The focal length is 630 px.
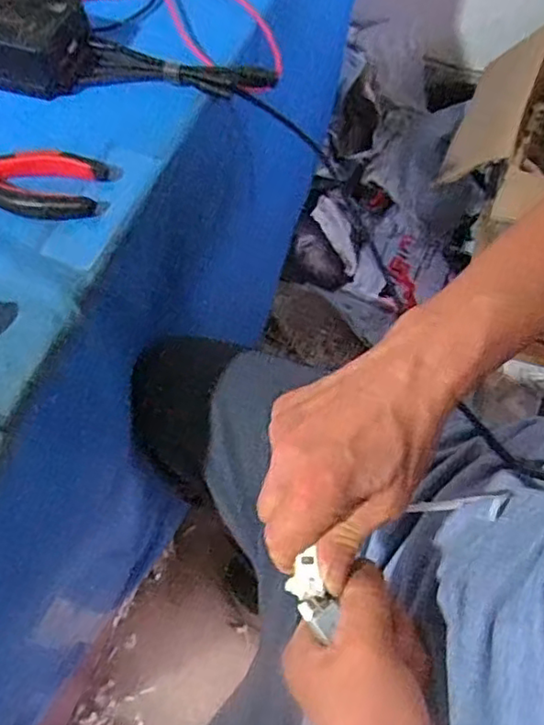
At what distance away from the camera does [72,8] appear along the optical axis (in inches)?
20.40

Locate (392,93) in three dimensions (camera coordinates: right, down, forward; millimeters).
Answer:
(196, -433, 995)

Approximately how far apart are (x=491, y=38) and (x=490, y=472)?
95.1cm

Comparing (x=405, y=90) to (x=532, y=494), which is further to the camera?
(x=405, y=90)

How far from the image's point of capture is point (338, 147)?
1026 millimetres

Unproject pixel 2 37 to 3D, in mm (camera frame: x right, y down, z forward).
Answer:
(-207, -255, 520)

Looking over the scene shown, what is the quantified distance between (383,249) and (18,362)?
78.7cm

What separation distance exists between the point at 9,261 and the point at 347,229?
0.721 metres

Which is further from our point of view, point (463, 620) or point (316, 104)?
point (316, 104)

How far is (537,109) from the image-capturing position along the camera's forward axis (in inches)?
36.82

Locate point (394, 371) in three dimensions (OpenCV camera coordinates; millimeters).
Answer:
(62, 4, 311)

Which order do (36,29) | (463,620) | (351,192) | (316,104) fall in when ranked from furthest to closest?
(351,192) → (316,104) → (36,29) → (463,620)

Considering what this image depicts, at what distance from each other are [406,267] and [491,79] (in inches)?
12.85

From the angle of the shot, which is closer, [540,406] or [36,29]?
[36,29]

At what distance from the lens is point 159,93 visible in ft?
1.774

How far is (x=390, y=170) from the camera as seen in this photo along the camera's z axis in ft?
3.489

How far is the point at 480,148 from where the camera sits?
1.010 metres

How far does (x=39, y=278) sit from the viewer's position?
0.452 m

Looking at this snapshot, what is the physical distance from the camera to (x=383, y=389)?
1.009 feet

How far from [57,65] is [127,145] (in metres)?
0.091

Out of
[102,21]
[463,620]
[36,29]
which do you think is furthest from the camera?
[102,21]

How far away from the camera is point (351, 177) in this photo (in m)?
1.062

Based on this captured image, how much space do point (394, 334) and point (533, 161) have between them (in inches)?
28.74
